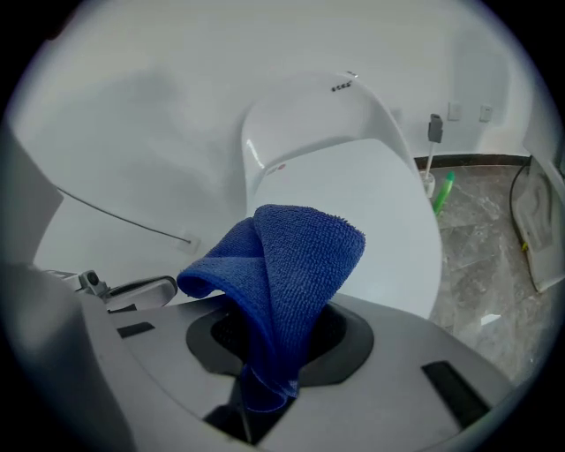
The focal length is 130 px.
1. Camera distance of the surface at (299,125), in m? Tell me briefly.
Relative to the camera, the surface at (299,125) sits at a depth of 0.305 meters.
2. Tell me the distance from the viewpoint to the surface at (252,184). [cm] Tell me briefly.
From where the picture was taken, the surface at (252,184) is about 38.1 centimeters away.
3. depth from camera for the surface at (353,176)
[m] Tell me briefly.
The surface at (353,176) has a depth from the camera of 0.231 meters.
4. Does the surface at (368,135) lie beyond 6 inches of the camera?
Yes.
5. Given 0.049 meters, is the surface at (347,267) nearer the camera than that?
No.
